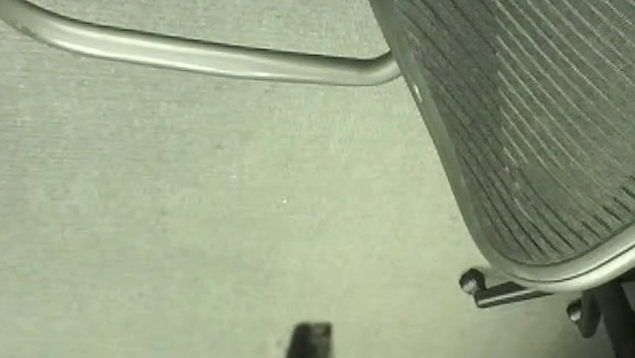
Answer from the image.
the spot at pixel x=594, y=312 depth value: 2.00 meters.
the spot at pixel x=448, y=255 depth value: 1.96 meters.
the spot at pixel x=92, y=235 depth value: 1.87 meters.
the spot at pixel x=415, y=184 depth value: 1.79 meters.
the spot at pixel x=124, y=340 depth value: 2.14 meters.
the spot at pixel x=484, y=132 depth value: 0.58 meters.
the spot at pixel x=273, y=249 distance to camera: 1.92 meters.
spatial distance the spot at pixel x=594, y=312 to the spot at pixel x=448, y=255: 0.40 meters.
